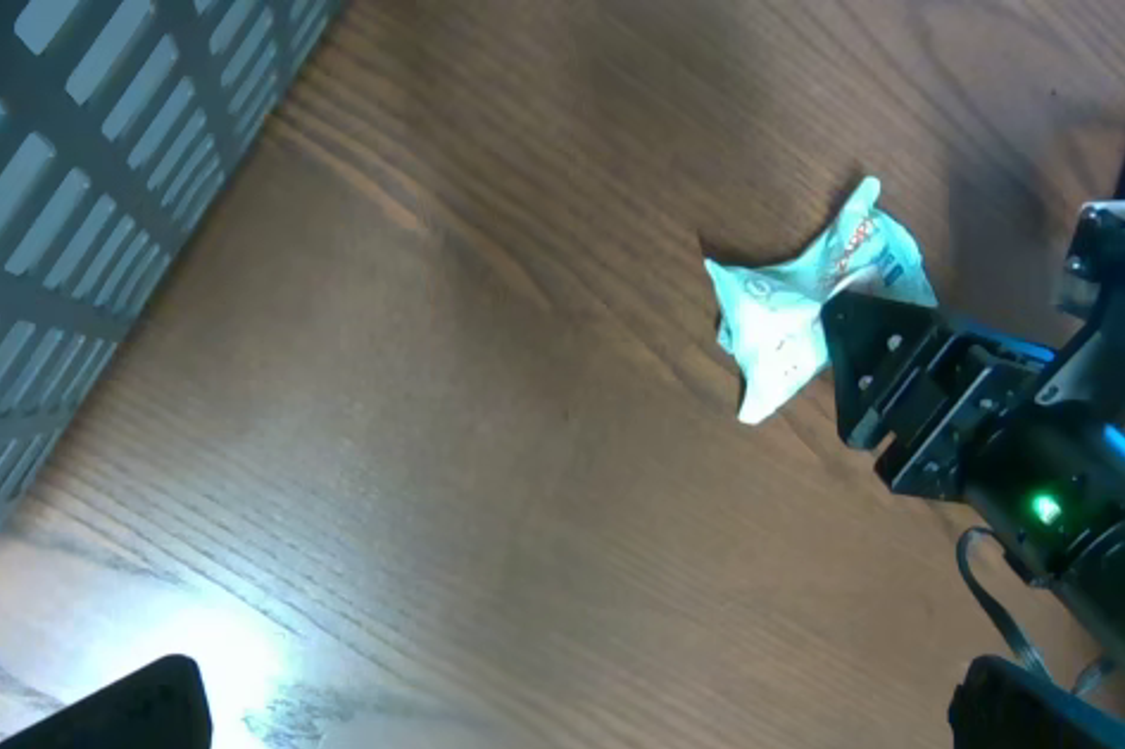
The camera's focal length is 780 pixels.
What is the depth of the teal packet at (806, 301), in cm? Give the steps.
Actual size: about 10.8 cm
Edge pixels: (722, 346), (916, 245)
Size in pixels = sqrt((916 - 722)^2 + (346 - 245)^2) = 219 px
Depth = focal length * actual size / size in pixels = 780 * 10.8 / 219 = 38.5 cm
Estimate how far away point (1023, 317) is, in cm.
42.9
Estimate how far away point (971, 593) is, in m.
0.420
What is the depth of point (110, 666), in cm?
32.2
